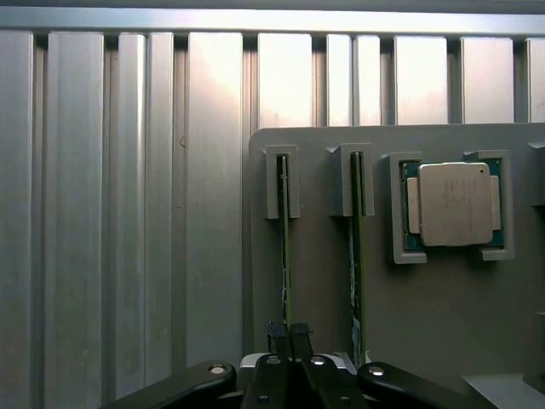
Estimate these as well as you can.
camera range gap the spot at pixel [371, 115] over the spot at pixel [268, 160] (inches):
1.2
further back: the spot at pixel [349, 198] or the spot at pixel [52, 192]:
spot at pixel [52, 192]
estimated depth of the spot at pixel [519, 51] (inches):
7.8
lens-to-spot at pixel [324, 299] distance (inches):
7.2
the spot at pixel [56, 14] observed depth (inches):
7.5
